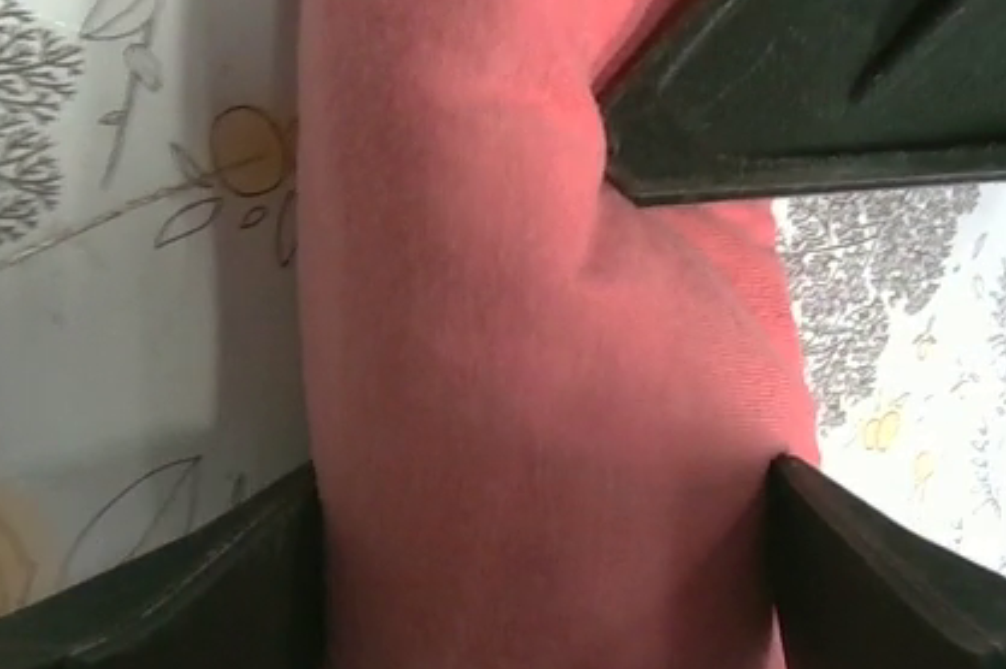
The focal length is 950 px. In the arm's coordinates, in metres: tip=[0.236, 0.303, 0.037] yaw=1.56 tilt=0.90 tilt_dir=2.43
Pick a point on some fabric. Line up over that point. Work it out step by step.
Fabric: pixel (554, 391)
Where the gripper would land: (550, 476)
Offset right in the image ≈ -0.017 m
Offset up in the image ≈ 0.022 m
Image right, in the arm's axes = (cos(yaw), sin(yaw)) = (cos(1.56), sin(1.56)) = (0.011, 1.000)
Image up, in the arm's axes = (-sin(yaw), cos(yaw)) = (-1.000, 0.011)
Move = offset right × image right + offset up × image up = -0.017 × (0.011, 1.000) + 0.022 × (-1.000, 0.011) = (-0.022, -0.017) m
Target = tip + move = (0.236, 0.303) + (-0.022, -0.017) = (0.214, 0.286) m
Distance to move = √((-0.022)² + (-0.017)²) = 0.028 m
Already lined up (within 0.02 m)? 0.028 ≥ 0.02, so no
